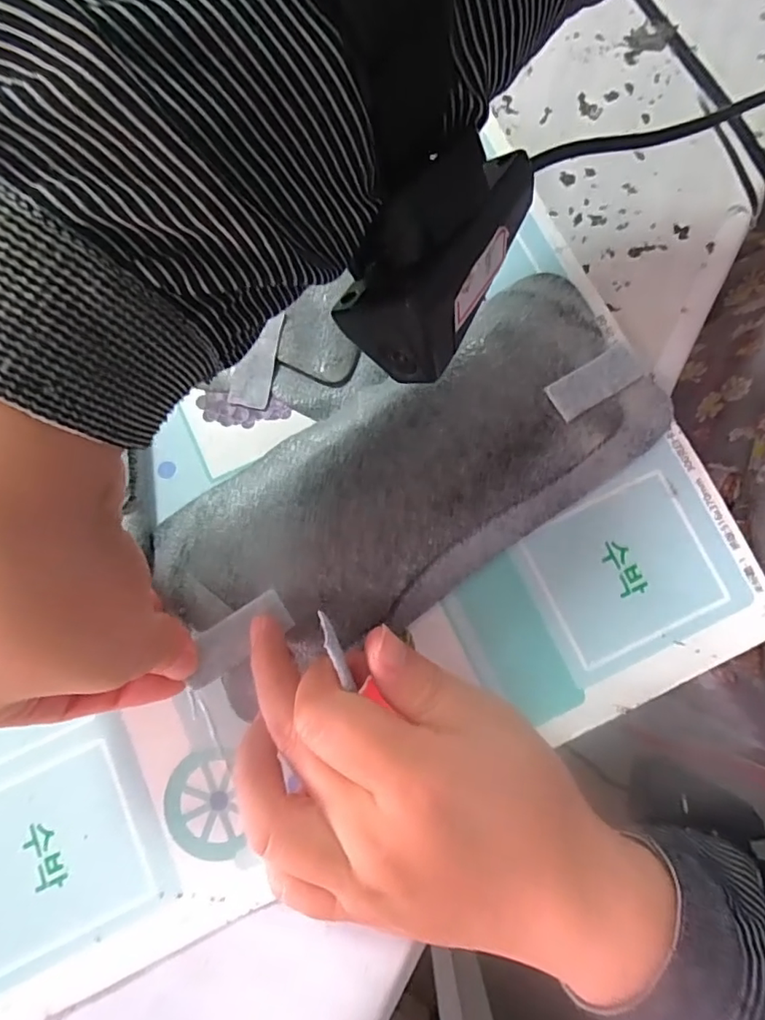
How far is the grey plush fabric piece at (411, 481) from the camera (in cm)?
23.2
